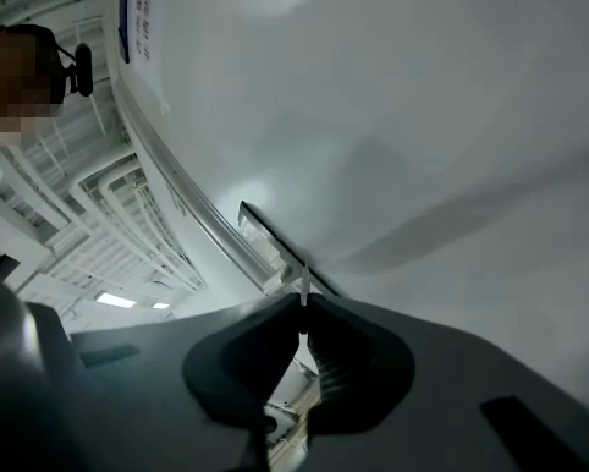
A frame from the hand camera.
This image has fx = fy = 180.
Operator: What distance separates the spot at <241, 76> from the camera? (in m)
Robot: 0.133
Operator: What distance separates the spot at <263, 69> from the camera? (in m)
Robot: 0.116
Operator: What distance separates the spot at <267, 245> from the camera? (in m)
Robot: 0.304
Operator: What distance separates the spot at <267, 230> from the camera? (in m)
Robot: 0.291
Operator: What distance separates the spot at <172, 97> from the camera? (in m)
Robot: 0.236
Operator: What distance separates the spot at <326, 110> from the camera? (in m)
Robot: 0.111
